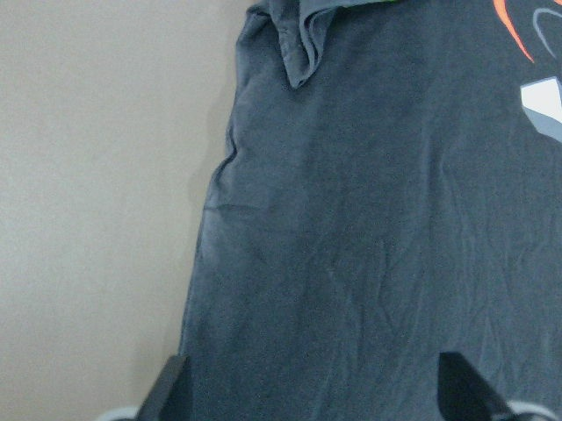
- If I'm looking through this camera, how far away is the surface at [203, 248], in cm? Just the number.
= 21.6
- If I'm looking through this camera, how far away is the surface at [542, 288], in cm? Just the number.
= 26.9
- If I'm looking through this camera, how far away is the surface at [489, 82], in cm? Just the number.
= 28.8
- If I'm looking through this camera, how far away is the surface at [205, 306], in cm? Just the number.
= 21.1
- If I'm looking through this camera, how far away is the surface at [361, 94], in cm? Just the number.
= 25.8
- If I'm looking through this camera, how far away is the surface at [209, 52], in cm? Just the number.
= 23.1
